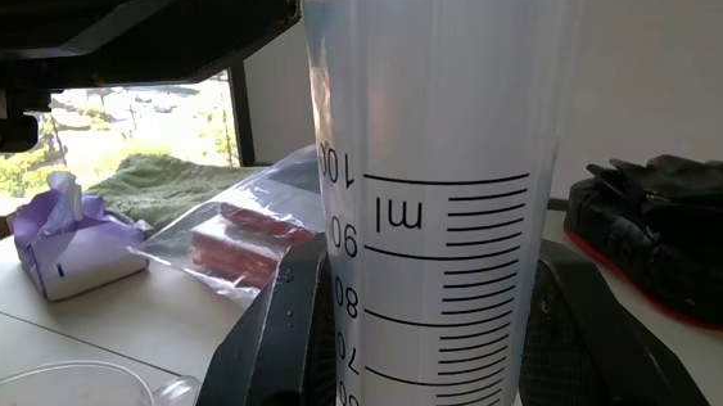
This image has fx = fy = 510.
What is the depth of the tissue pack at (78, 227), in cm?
48.5
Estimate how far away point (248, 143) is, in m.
1.073
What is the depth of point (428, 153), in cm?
6.2
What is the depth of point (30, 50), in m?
0.076
